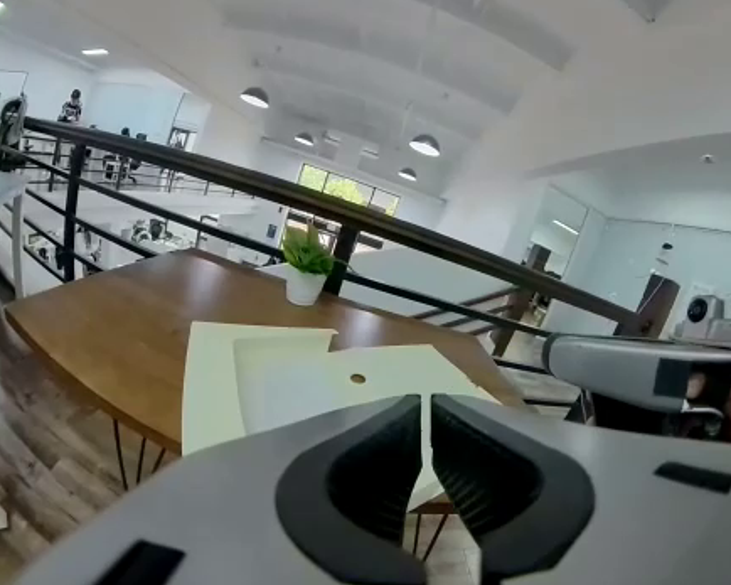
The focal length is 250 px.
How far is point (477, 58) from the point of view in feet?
7.829

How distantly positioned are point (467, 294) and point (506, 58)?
123.02 inches

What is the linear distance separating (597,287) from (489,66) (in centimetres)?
367.9

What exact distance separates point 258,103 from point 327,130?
2.354m

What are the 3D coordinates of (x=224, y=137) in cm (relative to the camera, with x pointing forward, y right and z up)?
(467.8, -307.5, 312.1)

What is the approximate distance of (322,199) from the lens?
0.769m

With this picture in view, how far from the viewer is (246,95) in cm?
338.3

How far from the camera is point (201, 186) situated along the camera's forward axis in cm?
478.2

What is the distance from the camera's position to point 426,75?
3.124 meters

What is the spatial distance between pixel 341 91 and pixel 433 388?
19.026 ft

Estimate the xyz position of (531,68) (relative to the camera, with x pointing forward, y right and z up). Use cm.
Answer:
(209.3, 196.0, 290.3)

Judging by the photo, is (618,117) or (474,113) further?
(474,113)

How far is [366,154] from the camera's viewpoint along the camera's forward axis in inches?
223.62

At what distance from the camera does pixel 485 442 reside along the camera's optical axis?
67mm

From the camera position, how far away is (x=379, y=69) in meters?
3.405

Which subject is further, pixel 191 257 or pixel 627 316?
pixel 627 316

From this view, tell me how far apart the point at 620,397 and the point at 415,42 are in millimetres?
4316

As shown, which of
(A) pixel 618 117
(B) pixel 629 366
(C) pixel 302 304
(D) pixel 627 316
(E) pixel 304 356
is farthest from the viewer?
(A) pixel 618 117

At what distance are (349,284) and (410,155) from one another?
5.543 m

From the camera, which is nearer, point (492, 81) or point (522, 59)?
point (522, 59)

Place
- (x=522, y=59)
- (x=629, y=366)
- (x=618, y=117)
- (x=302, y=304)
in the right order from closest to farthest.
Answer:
(x=629, y=366) → (x=302, y=304) → (x=618, y=117) → (x=522, y=59)

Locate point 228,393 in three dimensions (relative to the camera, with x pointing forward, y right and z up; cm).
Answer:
(26.7, -15.2, -10.9)

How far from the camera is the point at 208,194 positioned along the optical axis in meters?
4.935
